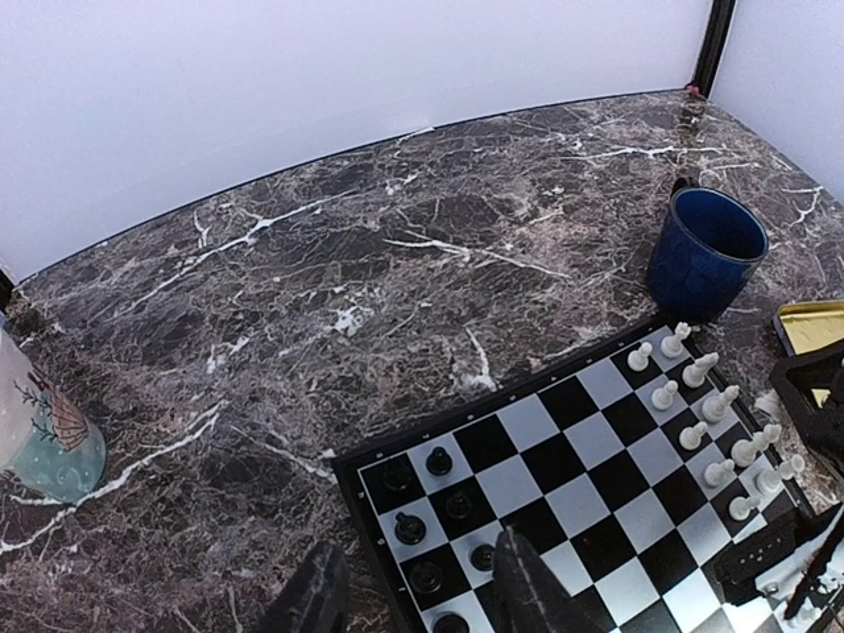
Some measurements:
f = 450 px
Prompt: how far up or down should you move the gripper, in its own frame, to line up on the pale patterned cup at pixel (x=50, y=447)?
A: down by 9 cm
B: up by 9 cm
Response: A

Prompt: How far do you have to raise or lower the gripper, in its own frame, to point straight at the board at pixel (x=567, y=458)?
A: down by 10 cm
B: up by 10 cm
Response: A

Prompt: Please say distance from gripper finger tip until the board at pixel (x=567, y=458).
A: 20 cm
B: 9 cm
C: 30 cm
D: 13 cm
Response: A

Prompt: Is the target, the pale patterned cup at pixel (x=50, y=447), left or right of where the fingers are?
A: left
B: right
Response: A

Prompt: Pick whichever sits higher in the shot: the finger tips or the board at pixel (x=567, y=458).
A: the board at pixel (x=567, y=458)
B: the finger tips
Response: A

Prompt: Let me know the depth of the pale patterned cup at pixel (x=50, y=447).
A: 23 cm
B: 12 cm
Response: A

